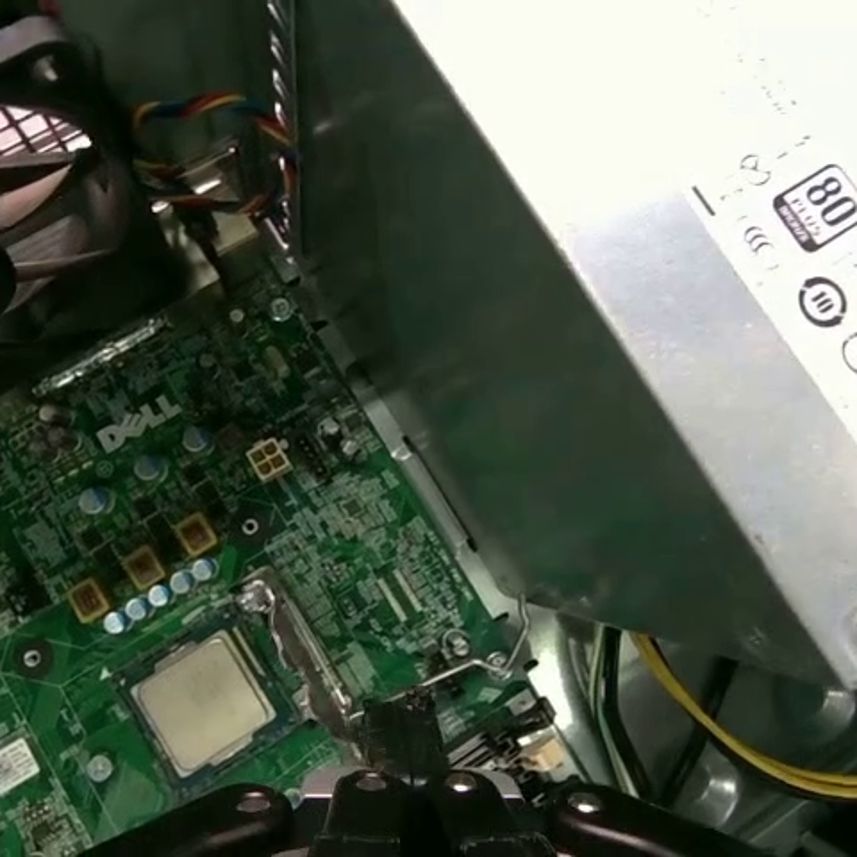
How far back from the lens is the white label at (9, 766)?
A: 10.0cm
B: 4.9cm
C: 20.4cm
C
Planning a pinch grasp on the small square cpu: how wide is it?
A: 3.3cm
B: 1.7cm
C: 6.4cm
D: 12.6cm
A
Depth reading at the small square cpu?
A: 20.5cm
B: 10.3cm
A
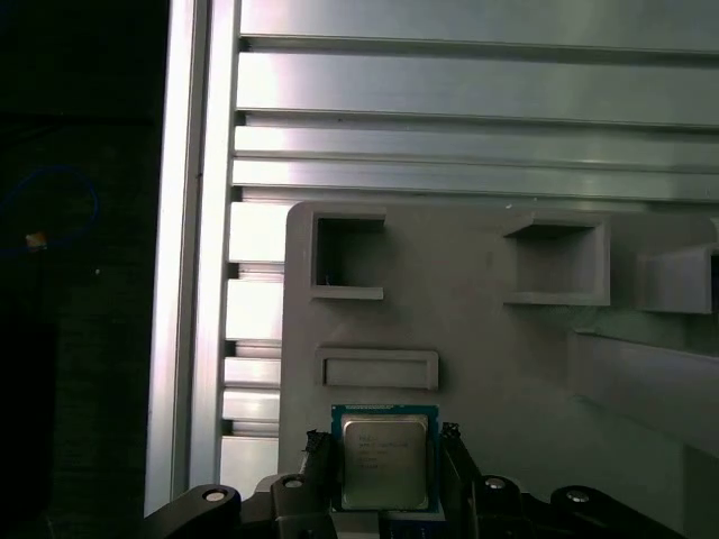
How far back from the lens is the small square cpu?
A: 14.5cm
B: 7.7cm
A
